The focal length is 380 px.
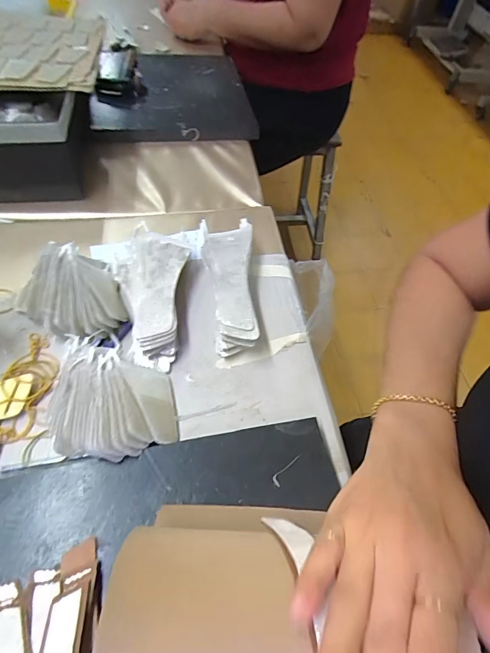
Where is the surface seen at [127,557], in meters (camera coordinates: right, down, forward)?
(-0.062, 0.122, 0.201)

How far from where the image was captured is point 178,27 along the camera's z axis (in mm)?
868

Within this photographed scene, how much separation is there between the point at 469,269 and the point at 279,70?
817mm

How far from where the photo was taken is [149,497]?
325mm

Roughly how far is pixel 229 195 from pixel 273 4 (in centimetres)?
49.9

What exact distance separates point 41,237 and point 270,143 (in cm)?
66.7

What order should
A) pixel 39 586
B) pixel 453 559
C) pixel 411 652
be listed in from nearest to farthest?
pixel 411 652, pixel 453 559, pixel 39 586

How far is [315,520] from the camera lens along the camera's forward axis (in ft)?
1.00

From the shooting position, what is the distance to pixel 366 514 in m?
0.21

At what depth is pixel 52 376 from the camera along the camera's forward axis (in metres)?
0.40

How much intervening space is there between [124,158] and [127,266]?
27.6 cm

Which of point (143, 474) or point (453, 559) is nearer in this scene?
point (453, 559)

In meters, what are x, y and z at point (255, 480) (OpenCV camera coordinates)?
(0.009, 0.137, 0.337)

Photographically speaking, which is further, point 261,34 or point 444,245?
point 261,34

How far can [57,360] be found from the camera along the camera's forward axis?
410mm

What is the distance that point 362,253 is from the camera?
5.382ft

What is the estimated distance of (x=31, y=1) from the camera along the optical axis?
2.608ft

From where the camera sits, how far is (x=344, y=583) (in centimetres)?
18.3

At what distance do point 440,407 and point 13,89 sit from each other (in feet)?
2.11

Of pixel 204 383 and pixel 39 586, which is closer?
pixel 39 586

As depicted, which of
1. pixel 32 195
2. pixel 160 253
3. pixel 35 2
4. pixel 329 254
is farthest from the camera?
pixel 329 254

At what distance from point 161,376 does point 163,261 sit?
144 mm

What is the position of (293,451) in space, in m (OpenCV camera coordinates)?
(0.046, 0.117, 0.355)
